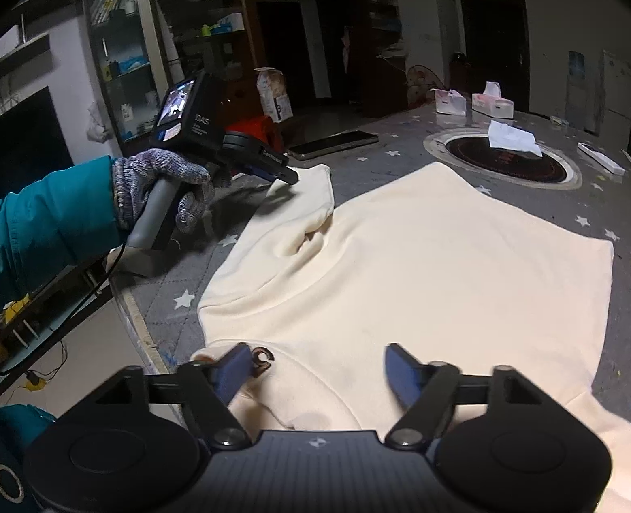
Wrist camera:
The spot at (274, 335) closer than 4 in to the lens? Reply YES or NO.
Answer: NO
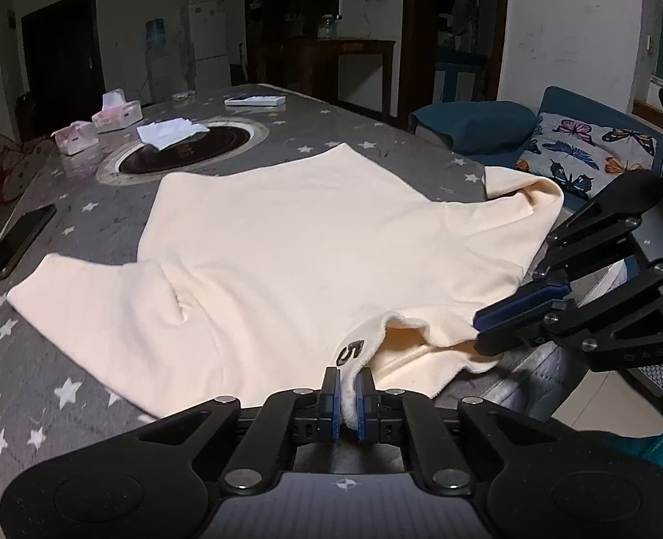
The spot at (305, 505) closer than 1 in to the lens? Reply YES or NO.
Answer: NO
